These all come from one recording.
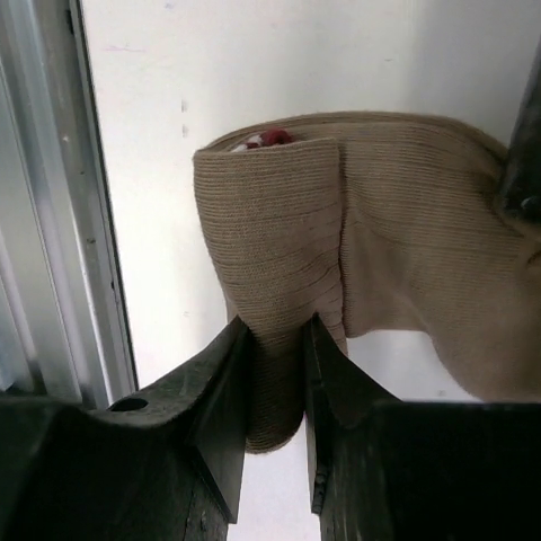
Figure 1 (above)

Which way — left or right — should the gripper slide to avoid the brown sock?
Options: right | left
left
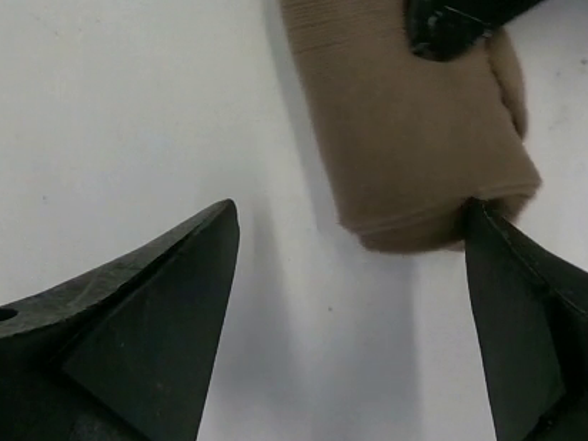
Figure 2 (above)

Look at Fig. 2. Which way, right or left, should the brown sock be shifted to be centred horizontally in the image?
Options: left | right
left
